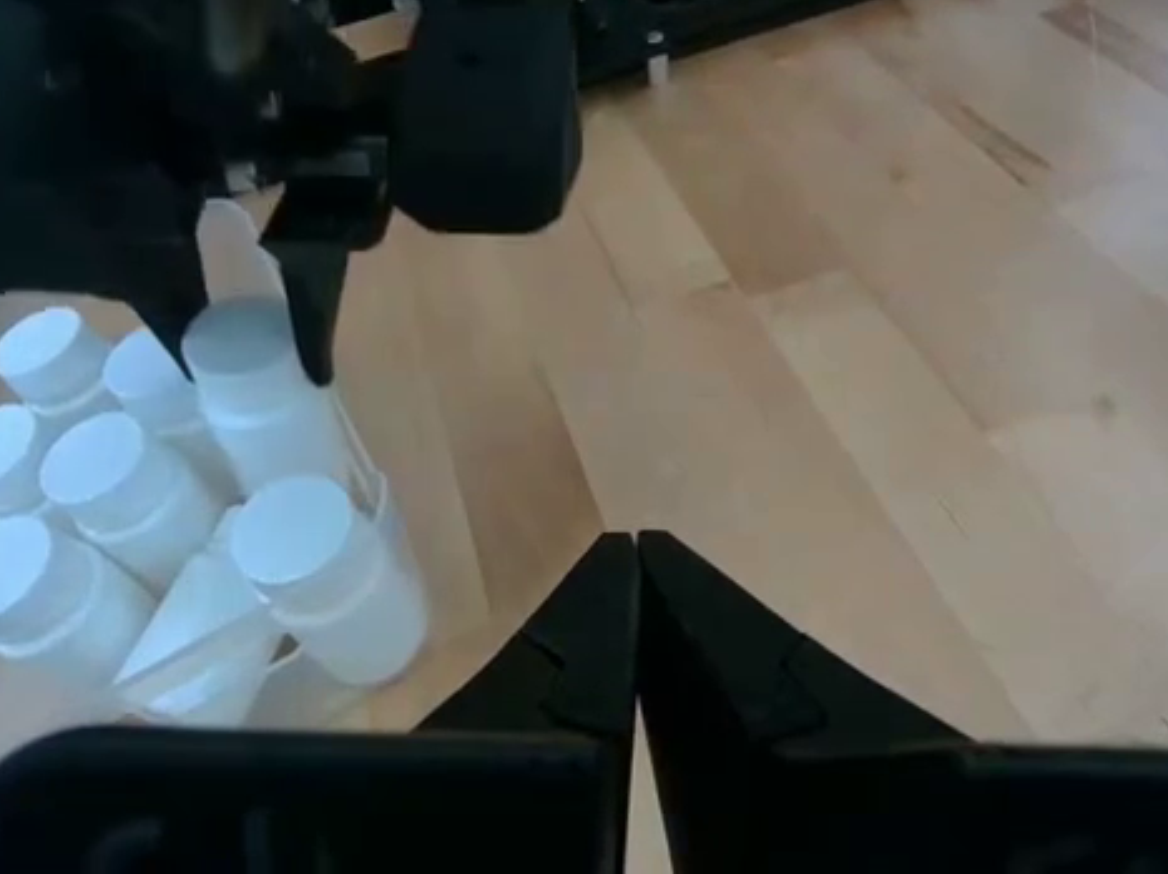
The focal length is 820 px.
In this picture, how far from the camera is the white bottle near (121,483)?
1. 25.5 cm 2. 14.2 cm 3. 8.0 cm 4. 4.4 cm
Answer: 1
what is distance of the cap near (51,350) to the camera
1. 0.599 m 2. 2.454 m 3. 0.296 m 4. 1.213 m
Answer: 3
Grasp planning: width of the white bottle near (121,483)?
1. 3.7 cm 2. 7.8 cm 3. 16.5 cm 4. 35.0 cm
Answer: 1
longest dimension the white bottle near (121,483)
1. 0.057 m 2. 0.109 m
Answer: 1
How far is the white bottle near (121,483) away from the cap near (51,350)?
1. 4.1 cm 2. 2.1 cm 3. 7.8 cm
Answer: 3
